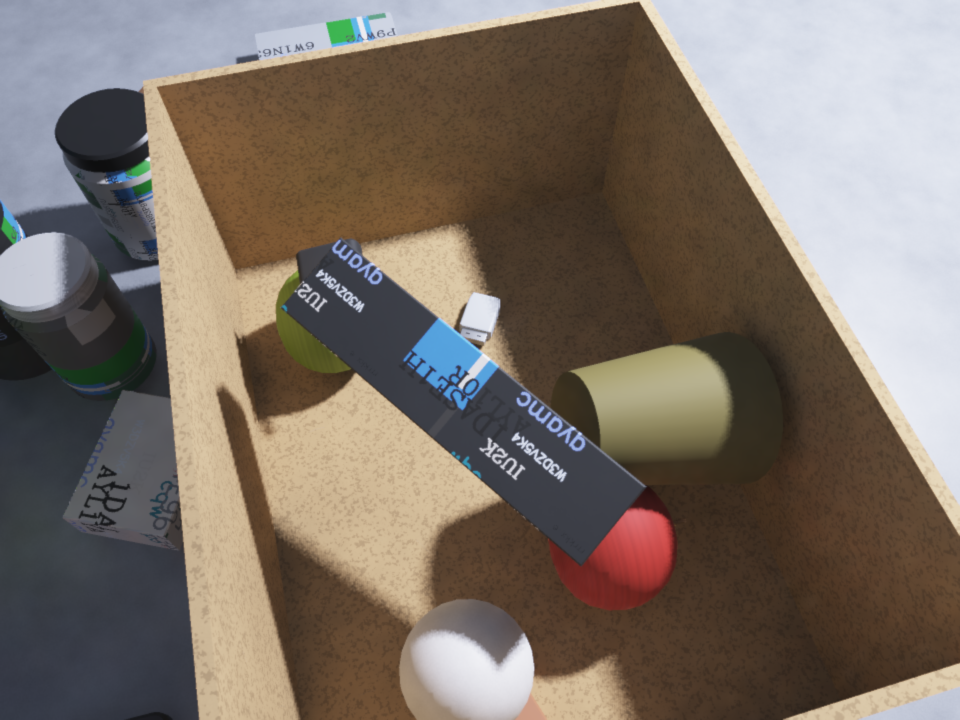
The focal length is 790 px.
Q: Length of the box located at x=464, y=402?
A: 184 millimeters
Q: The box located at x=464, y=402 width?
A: 44 millimeters
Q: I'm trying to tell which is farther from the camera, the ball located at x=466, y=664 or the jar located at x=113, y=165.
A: The jar
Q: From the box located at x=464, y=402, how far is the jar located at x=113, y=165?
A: 305 millimeters
